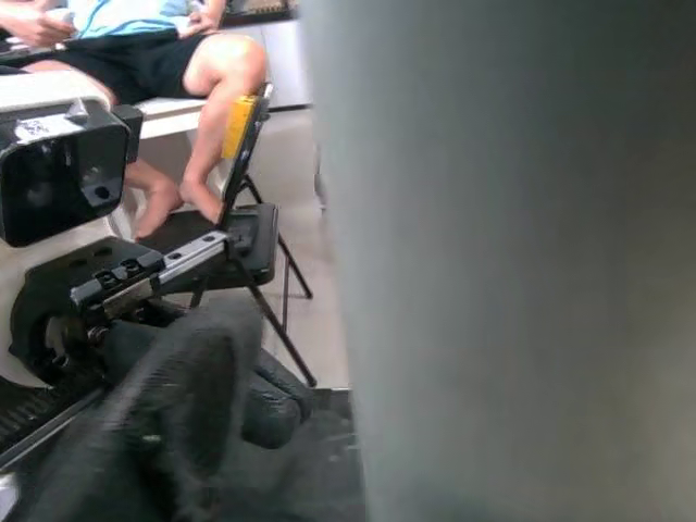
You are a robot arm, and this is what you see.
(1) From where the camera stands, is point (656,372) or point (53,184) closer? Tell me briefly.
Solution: Point (656,372), I think.
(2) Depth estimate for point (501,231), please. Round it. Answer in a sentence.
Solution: It's roughly 0.06 metres from the lens.
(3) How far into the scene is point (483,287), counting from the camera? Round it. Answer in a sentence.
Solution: I'd say 0.07 metres.
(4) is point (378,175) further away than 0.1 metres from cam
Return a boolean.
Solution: false
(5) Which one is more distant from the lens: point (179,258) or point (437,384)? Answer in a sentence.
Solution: Point (179,258) is the more distant one.
